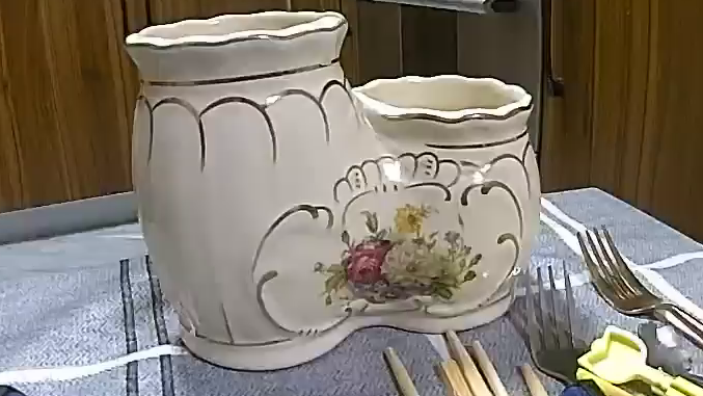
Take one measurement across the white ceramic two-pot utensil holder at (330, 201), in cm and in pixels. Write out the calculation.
Actual span ≈ 16.1 cm
Edges: (137, 201), (536, 168)
Span in the image = √((536 − 137)² + (201 − 168)²) = 400 px
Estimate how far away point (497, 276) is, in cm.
25.7
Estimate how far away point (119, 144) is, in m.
1.67
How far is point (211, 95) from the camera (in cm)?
21.3
